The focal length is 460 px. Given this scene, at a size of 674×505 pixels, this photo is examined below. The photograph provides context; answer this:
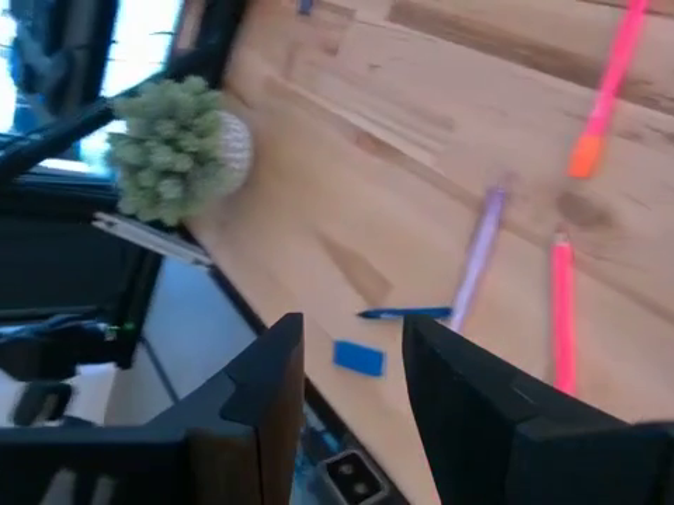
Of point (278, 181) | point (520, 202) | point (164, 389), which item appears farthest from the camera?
point (164, 389)

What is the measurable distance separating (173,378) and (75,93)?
1.899 meters

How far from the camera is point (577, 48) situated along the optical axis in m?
0.287

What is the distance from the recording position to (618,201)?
0.881 ft

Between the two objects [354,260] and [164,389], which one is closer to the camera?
[354,260]

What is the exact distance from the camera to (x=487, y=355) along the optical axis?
8.3cm

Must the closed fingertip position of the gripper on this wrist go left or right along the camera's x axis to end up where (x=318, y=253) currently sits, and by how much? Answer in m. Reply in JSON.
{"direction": "left", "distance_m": 0.024}

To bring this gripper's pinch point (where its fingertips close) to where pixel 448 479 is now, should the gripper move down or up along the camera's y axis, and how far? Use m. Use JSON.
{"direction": "down", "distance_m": 0.022}

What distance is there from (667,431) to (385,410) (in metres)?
0.356

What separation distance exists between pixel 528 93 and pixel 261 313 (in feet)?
1.084

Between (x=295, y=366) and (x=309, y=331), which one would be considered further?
(x=309, y=331)

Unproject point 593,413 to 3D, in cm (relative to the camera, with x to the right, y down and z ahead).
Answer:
(3.6, 2.3, 6.5)

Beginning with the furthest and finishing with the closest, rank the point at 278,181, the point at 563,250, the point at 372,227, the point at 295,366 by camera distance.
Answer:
the point at 278,181 → the point at 372,227 → the point at 563,250 → the point at 295,366

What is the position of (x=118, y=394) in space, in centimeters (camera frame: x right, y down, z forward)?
(-145.3, 94.8, 293.5)

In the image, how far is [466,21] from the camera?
1.110ft

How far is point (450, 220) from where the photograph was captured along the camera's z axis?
1.122 feet

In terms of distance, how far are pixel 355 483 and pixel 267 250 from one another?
0.811ft

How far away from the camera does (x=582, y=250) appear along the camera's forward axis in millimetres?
281

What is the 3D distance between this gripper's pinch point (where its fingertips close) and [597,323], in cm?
22.2

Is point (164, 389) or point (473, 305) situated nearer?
point (473, 305)

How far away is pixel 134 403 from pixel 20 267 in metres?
1.050

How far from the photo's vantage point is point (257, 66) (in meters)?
0.517

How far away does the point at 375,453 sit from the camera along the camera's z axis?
1.250 ft

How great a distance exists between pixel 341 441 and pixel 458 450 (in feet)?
1.154

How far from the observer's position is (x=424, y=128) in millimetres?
361

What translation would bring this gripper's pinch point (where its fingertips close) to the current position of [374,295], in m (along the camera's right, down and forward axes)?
(0.026, 0.018, 0.279)

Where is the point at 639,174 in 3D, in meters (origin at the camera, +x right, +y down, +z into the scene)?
(0.170, -0.044, 0.262)
